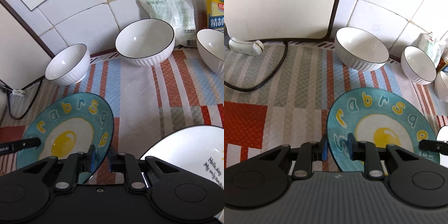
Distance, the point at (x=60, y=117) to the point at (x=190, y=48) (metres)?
Estimated: 0.315 m.
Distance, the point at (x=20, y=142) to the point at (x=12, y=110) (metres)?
Estimated: 0.321 m.
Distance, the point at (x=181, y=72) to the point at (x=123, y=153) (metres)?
Estimated: 0.196 m.
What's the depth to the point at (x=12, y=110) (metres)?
Estimated at 0.376 m.
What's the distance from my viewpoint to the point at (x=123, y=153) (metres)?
Roughly 0.103 m.
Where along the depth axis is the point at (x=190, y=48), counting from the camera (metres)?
The depth is 0.228 m.
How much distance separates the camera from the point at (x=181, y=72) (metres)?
The depth is 0.210 m.
